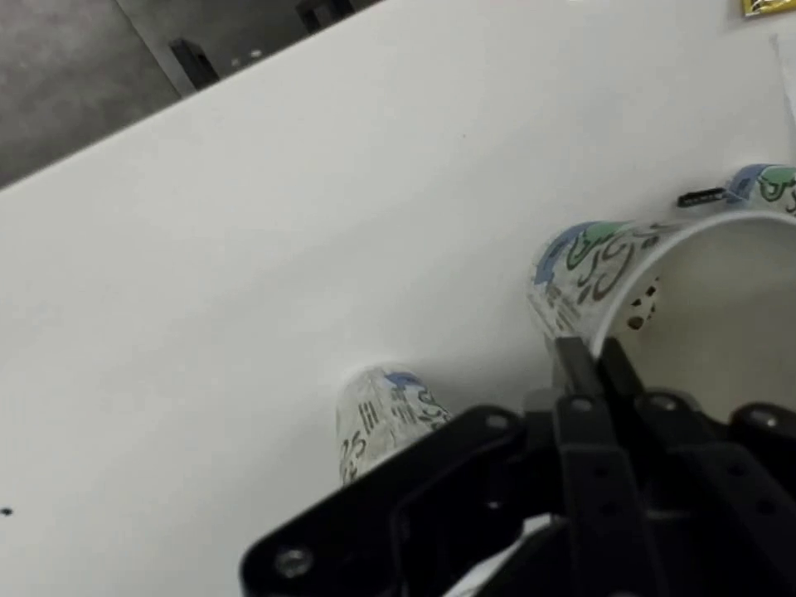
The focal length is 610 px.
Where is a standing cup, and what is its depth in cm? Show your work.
Pixel: (385, 419)
Endpoints: (337, 439), (424, 384)
Size in pixels = sqrt((424 - 337)**2 + (439 - 384)**2) = 103 px
True size ~ 6.0 cm
Distance = focal length * true size / size in pixels = 610 * 6.0 / 103 = 35.5 cm
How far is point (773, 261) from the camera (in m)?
0.20
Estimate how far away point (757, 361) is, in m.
0.21
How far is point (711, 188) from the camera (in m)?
0.43
